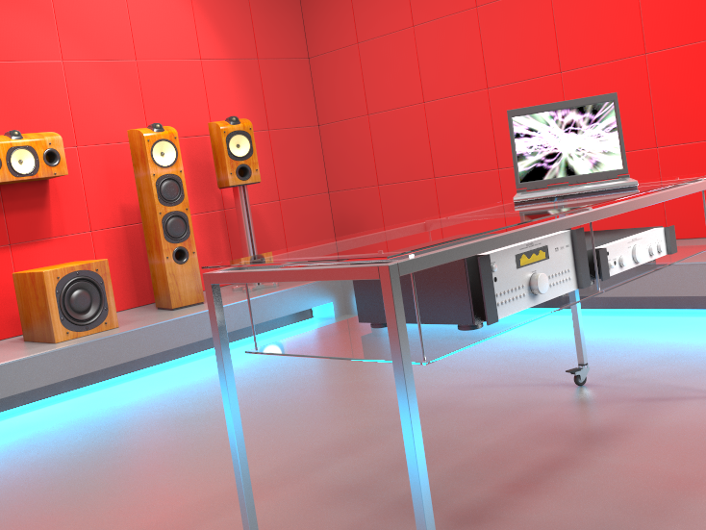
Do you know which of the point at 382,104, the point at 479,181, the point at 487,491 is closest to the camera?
the point at 487,491

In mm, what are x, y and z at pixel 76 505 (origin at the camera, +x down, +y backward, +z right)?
(712, -2504, -819)

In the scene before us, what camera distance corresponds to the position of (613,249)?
218 centimetres

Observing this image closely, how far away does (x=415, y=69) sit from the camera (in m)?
5.62

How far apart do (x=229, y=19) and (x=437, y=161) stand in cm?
171

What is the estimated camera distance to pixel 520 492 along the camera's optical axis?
2164 millimetres

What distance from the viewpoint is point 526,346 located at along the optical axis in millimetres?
3749

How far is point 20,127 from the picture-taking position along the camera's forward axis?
4635 mm

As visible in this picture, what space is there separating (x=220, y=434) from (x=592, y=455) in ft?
4.33

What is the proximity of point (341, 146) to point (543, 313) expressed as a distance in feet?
14.5

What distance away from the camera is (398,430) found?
2806 mm

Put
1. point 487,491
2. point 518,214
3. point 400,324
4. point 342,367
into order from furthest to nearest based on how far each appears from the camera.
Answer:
point 342,367
point 487,491
point 518,214
point 400,324

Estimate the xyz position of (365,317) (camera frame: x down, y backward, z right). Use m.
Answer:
(0.12, -2.00, 0.03)

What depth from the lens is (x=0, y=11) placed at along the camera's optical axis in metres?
4.57

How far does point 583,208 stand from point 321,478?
1069 mm

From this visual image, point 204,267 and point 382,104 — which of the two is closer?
point 204,267

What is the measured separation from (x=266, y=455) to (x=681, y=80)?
307cm

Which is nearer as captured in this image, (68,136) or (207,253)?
(68,136)

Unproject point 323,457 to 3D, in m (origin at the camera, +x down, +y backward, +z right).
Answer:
(0.59, -2.64, -0.09)

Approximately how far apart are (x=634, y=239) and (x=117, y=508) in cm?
161

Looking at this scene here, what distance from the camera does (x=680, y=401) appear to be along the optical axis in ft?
8.89

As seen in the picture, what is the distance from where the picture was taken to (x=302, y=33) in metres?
6.22

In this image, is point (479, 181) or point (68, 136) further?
point (479, 181)
